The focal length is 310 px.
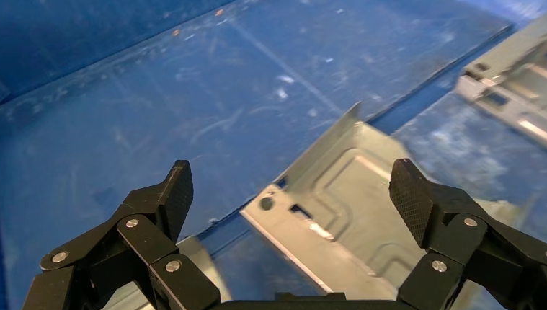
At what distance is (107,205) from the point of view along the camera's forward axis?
214 millimetres

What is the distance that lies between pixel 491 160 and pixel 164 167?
222 millimetres

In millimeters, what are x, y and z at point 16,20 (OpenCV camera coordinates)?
(-213, -111, 257)

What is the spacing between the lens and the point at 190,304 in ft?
0.238

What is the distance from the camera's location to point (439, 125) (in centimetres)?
22.5

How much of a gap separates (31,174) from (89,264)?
0.192 m

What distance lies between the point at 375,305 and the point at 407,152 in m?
0.164

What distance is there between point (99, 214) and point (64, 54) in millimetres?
175

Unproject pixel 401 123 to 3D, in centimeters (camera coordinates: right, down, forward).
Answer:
(9.3, -2.3, 23.0)

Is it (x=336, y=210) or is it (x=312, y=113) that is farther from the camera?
(x=312, y=113)

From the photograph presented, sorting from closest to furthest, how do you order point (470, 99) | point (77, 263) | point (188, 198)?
point (77, 263), point (188, 198), point (470, 99)

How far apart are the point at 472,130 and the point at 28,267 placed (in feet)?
1.004

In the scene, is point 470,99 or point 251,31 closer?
point 470,99

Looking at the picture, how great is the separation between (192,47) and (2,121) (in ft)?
0.587

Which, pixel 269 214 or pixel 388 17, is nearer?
pixel 269 214

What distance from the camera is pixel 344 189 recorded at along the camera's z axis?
200mm

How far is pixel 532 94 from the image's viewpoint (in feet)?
0.756

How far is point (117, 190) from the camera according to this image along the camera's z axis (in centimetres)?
22.0

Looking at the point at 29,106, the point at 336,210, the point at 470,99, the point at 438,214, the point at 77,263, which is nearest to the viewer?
the point at 77,263

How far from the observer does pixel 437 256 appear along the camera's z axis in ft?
0.282

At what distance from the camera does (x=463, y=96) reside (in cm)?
23.7

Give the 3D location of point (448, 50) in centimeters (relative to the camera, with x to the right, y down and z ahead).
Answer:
(15.3, -9.1, 27.1)

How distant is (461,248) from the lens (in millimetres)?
90
